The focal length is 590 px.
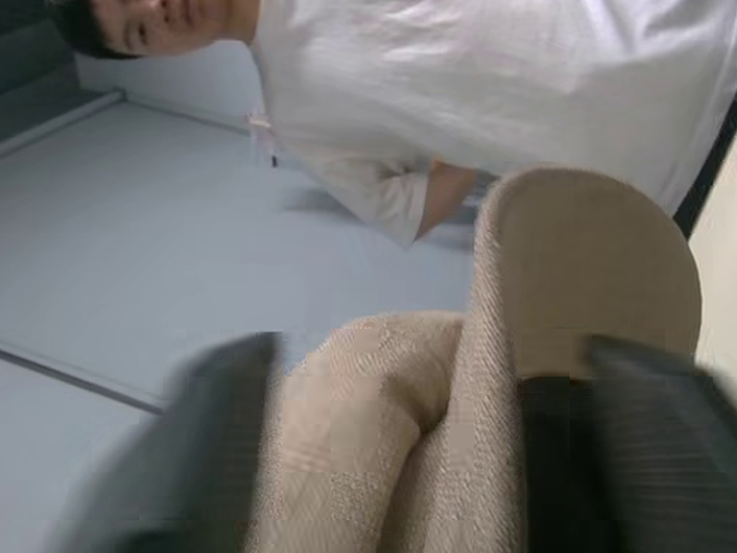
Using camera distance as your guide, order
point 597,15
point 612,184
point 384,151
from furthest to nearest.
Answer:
point 384,151
point 597,15
point 612,184

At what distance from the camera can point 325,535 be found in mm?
91

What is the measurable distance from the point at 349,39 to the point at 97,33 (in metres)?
0.337

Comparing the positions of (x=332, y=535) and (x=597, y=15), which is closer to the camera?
(x=332, y=535)

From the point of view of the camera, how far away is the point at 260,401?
0.084 m

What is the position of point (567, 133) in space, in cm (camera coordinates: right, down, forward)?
(24.6, -17.7, 73.5)

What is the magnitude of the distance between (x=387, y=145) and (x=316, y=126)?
0.109 m

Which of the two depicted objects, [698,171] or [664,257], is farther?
[698,171]

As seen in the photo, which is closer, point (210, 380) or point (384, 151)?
point (210, 380)

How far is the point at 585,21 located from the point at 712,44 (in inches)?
5.53

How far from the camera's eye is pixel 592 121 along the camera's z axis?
0.719 m

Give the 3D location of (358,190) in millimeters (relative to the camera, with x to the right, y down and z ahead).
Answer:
(-16, -133, 931)

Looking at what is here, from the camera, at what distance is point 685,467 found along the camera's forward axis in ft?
0.230

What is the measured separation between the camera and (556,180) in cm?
11.9

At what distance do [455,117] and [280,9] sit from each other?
27.5 centimetres

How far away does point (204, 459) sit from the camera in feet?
0.219

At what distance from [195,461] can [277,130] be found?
2.911ft

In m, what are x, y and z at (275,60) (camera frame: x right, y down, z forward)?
(-0.129, -0.300, 0.836)

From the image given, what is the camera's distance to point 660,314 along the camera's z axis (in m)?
0.131

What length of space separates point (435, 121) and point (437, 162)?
0.269 feet

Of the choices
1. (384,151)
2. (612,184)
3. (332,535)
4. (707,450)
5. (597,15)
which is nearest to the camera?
(707,450)

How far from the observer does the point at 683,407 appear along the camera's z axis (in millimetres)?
72

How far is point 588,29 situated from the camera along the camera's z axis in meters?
0.680
